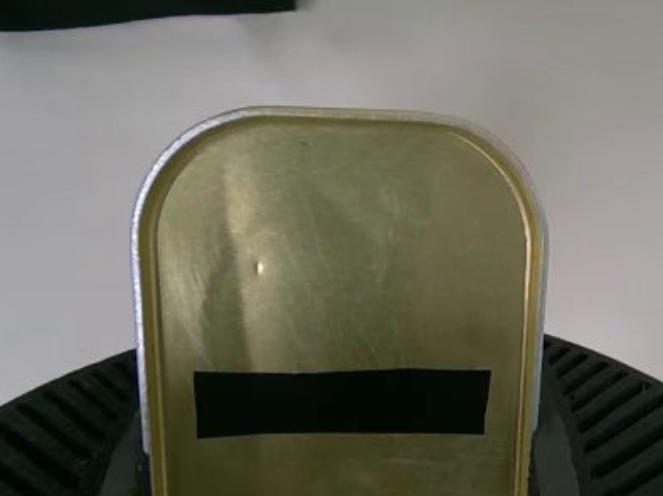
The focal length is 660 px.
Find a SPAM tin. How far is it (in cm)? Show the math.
Location: (342, 276)
Endpoints: (142, 410), (537, 410)
Span in pixels = 537 - 142 = 395 px
True span ~ 5.4 cm
Distance from the camera = focal length * true span / span in pixels = 660 * 5.4 / 395 = 9.0 cm
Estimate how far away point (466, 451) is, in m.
0.095
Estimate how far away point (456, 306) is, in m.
0.092
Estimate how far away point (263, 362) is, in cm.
9.2
